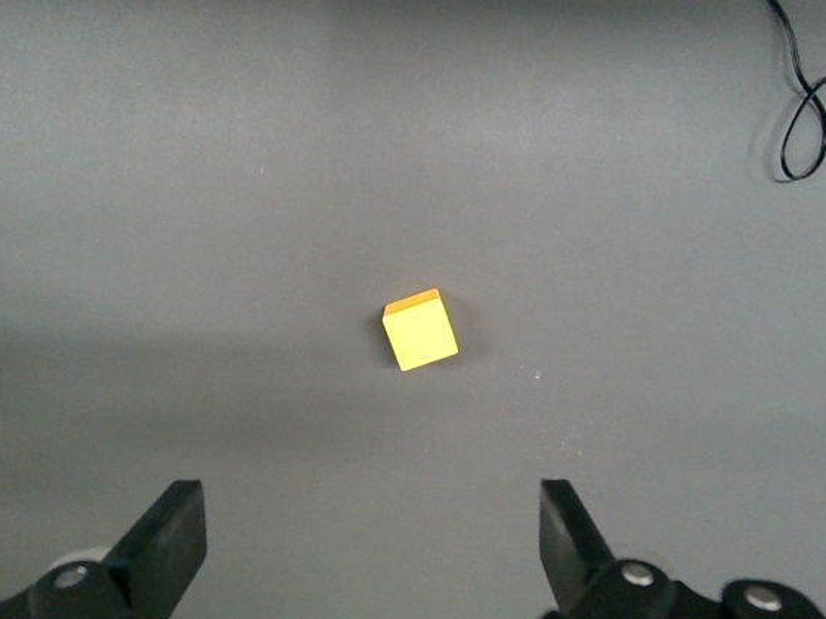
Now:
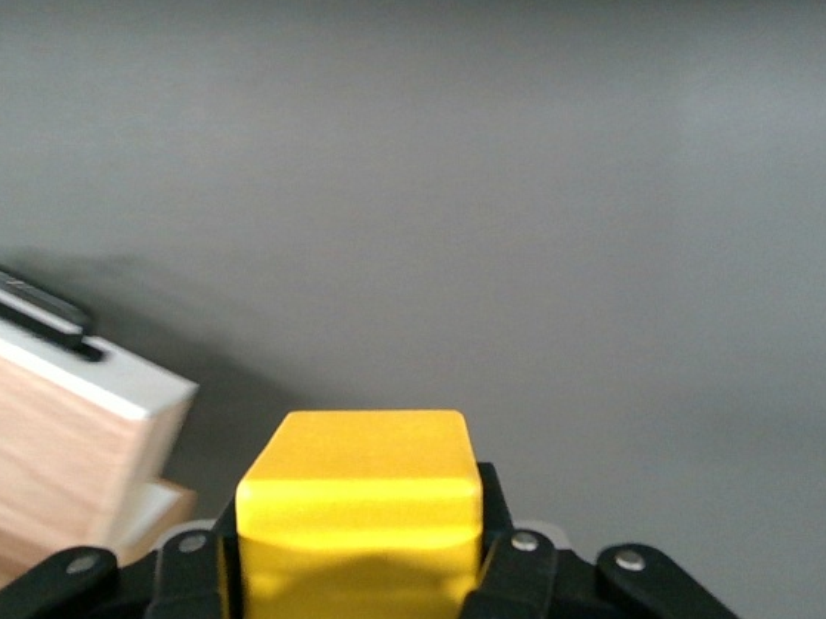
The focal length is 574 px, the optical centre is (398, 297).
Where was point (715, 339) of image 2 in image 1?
[362, 360]
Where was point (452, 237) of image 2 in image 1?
[95, 243]
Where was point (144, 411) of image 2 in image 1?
out of view
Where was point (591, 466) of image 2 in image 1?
[248, 484]
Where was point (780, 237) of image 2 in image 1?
[420, 261]
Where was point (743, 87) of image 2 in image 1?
[377, 108]
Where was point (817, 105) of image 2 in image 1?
[448, 132]
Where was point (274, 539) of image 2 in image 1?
moved
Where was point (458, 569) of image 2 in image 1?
moved
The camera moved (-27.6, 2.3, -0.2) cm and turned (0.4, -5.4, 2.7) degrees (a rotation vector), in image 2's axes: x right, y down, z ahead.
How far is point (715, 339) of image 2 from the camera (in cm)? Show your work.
Same point in image 1: (362, 360)
Lens distortion: small
Corrected for the turn = (362, 360) rotated by (-0.4, 5.4, -2.7) degrees = (419, 364)
Shift in x = 419 - 715 = -296 px
Pixels from centre = 419 - 398 = 21 px
Depth = (focal length × move right - pixels from centre × move ahead) / shift = (574 × (-27.6) - 21 × (-0.2)) / (-296) = (-15842.4 - (-4.2)) / (-296) = -15838.2 / (-296) = 53.5 cm
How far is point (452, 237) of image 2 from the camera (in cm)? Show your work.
Same point in image 1: (95, 243)
Lens distortion: small
Corrected for the turn = (95, 243) rotated by (-0.4, 5.4, -2.7) degrees = (159, 262)
Shift in x = 159 - 452 = -293 px
Pixels from centre = 159 - 398 = -239 px
Depth = (focal length × move right - pixels from centre × move ahead) / shift = (574 × (-27.6) - (-239) × (-0.2)) / (-293) = (-15842.4 - 47.8) / (-293) = -15890.2 / (-293) = 54.2 cm
